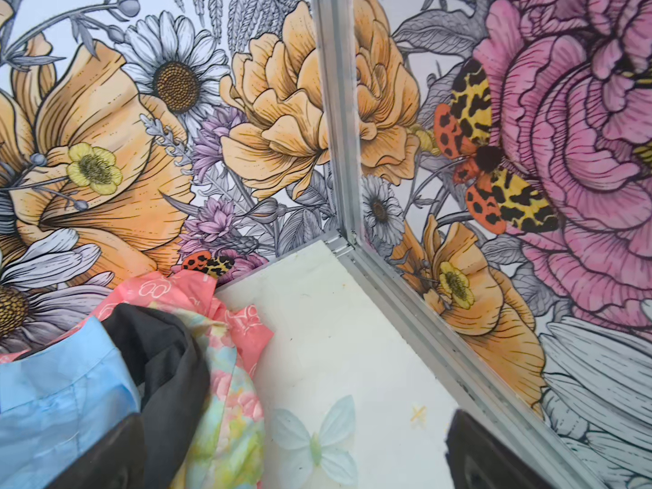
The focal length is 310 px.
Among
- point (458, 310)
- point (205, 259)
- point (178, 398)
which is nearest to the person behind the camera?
point (178, 398)

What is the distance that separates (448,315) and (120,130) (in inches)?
19.93

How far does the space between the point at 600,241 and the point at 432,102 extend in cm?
18.7

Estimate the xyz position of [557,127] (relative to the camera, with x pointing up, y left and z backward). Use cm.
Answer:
(8.0, -16.8, -24.6)

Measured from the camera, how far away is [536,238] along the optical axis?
0.298 meters

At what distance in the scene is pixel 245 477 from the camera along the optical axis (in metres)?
0.249

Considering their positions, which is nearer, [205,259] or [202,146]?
[202,146]

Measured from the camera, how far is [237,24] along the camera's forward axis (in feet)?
1.198

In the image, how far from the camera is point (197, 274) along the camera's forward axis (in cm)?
47.4

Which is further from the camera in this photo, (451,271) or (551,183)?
(451,271)

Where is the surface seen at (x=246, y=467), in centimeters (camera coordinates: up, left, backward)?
(-18.4, 7.1, -25.7)

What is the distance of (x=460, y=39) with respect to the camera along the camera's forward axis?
0.927 ft

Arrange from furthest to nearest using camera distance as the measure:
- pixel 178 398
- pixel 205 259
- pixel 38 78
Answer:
pixel 205 259 > pixel 38 78 > pixel 178 398

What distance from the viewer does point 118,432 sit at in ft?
0.247

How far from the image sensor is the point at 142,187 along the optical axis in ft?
1.314

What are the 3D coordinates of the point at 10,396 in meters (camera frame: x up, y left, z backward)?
(-0.132, 0.293, -0.250)

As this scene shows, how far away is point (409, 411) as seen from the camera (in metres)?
0.361

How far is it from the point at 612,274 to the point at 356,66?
345 mm

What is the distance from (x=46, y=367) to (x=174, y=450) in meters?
0.158

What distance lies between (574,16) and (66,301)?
0.627 m

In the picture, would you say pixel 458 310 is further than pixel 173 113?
Yes

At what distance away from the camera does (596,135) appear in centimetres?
22.7

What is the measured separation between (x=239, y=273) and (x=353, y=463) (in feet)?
1.145
